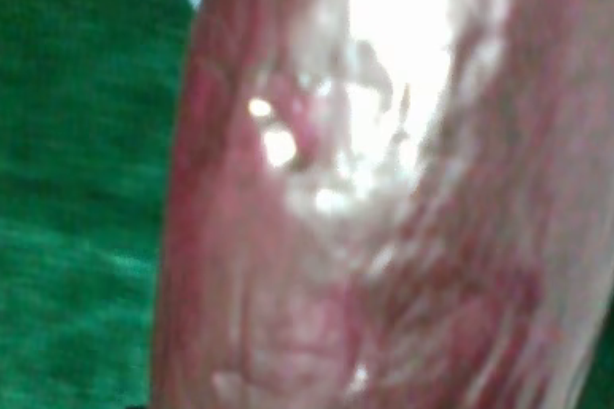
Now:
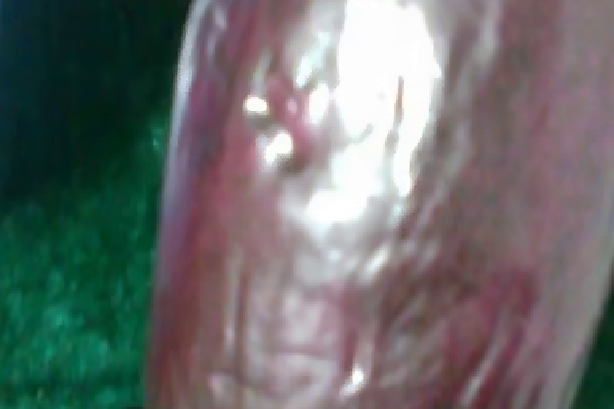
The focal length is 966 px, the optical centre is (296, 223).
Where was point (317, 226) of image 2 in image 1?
moved
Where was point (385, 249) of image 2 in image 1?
moved
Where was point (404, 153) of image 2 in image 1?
moved
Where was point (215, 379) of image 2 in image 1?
moved
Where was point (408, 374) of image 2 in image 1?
moved
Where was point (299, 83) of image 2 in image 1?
moved
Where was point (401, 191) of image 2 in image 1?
moved
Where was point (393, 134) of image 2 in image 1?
moved
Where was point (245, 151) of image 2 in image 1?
moved
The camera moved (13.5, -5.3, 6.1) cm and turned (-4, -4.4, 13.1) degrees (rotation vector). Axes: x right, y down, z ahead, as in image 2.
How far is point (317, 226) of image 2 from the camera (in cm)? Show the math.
Match in image 1: it moved, so can't triangulate
Estimated depth ≈ 7.2 cm
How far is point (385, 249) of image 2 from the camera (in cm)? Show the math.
Match in image 1: it moved, so can't triangulate
Estimated depth ≈ 7.1 cm
